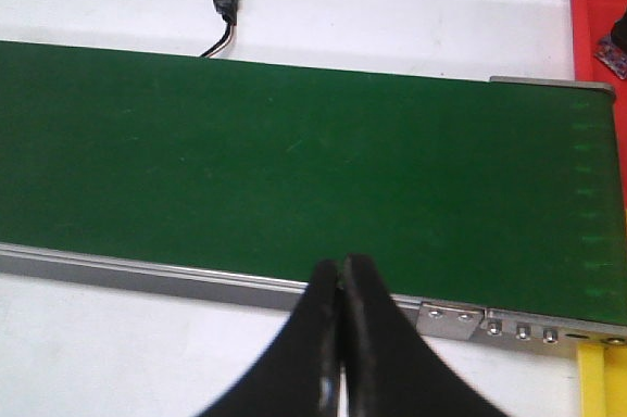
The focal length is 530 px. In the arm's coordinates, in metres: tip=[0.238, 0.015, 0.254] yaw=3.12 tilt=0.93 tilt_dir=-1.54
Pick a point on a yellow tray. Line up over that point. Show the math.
Yellow tray: at (624, 383)
Going straight down, the gripper lands at: (378, 410)
Error right in the image ≈ 0.145 m
Error up in the image ≈ 0.020 m
Image right, in the arm's axes = (cos(yaw), sin(yaw)) = (cos(3.12), sin(3.12)) = (-1.000, 0.022)
Image up, in the arm's axes = (-sin(yaw), cos(yaw)) = (-0.022, -1.000)
Move = error right × image right + error up × image up = 0.145 × (-1.000, 0.022) + 0.020 × (-0.022, -1.000) = (-0.145, -0.017) m
New position = tip + move = (0.238, 0.015) + (-0.145, -0.017) = (0.093, -0.002) m
Distance to move = √((-0.145)² + (-0.017)²) = 0.146 m
Lined up before the move (within 0.02 m)? 0.146 ≥ 0.02, so no
